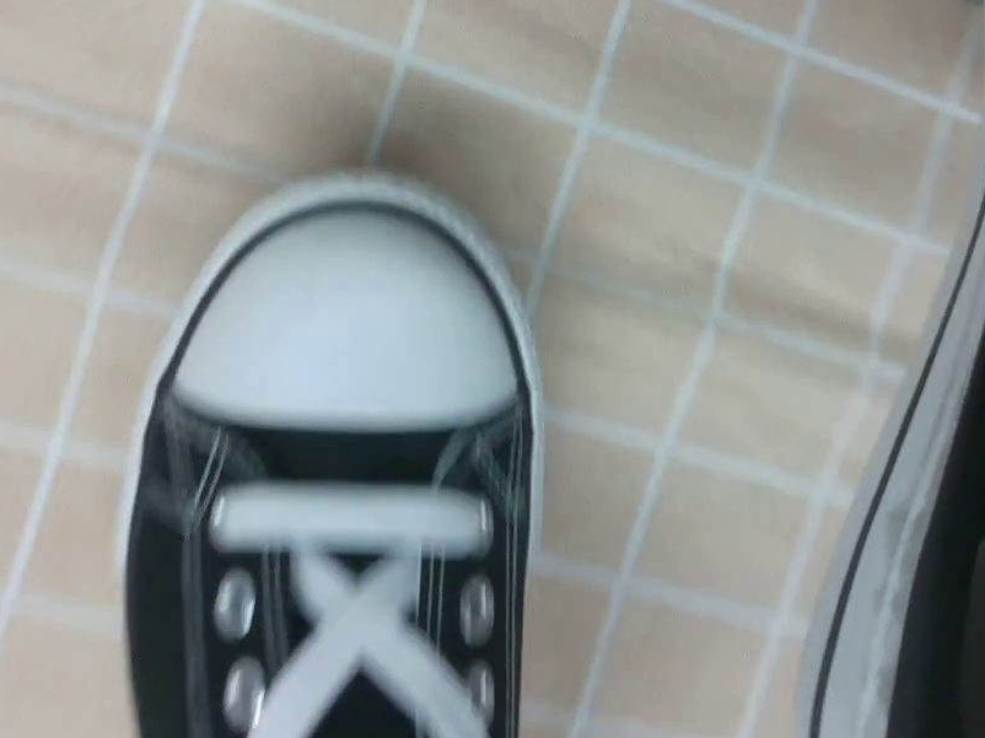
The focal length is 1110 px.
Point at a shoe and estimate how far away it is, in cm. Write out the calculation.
Location: (330, 512)
Edges: (130, 472), (541, 472)
Size in the image = 541 - 130 = 411 px
Real size ≈ 9.2 cm
Distance from the camera = focal length × real size / size in the image = 1110 × 9.2 / 411 = 24.8 cm
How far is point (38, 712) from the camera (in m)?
0.28
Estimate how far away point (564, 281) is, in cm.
29.8
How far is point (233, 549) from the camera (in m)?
0.23
